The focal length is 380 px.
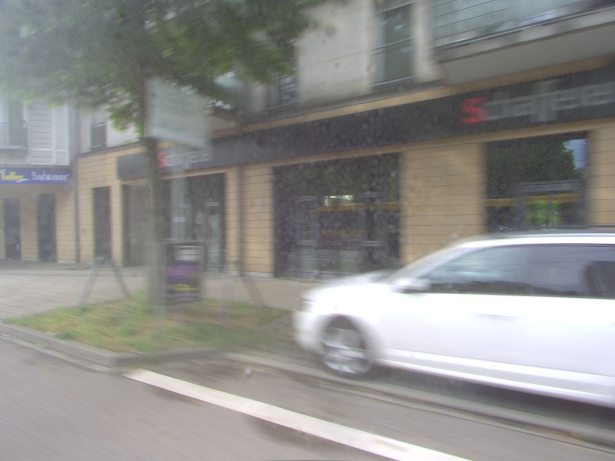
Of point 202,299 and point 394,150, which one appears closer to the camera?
point 202,299

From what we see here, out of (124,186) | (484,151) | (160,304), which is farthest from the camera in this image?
(124,186)

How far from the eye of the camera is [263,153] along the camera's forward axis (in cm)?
1029

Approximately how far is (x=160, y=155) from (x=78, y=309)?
275cm

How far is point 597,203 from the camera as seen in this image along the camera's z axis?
6.73 m

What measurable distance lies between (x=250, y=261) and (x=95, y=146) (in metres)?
8.97

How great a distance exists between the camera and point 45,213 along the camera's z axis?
1761cm

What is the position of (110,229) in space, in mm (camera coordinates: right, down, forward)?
(-8295, -19, 15846)

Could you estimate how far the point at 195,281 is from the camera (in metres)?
5.38

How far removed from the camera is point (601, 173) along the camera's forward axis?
6706 mm

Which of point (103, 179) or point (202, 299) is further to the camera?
point (103, 179)

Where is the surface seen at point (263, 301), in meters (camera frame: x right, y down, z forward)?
(-0.84, 1.30, 7.13)

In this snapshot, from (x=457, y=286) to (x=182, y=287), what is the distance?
3.66 metres

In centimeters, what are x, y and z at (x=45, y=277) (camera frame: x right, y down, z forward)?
(-770, 135, 1102)

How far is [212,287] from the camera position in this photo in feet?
29.3

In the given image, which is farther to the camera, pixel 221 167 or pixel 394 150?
pixel 221 167

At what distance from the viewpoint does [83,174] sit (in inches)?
602

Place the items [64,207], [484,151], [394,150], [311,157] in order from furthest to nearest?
1. [64,207]
2. [311,157]
3. [394,150]
4. [484,151]

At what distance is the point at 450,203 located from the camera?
8.00m

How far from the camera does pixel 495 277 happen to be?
4501 mm

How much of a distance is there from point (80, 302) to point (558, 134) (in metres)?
9.18

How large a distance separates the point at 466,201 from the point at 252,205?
565 cm

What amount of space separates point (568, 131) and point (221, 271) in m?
9.45
